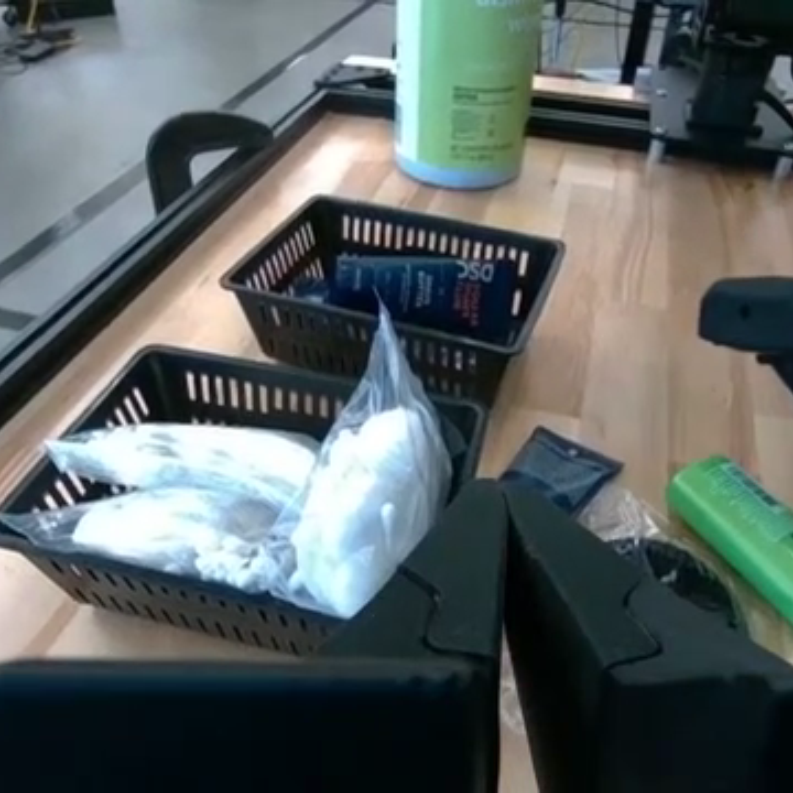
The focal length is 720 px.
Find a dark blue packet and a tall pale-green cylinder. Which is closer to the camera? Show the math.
Dark blue packet: at (562, 470), depth ≈ 32.4 cm
Tall pale-green cylinder: at (468, 40), depth ≈ 49.5 cm
Compare the depths: 32.4 < 49.5
Closer: dark blue packet
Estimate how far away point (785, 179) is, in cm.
60.3
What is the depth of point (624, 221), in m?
0.535
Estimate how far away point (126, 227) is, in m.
2.301
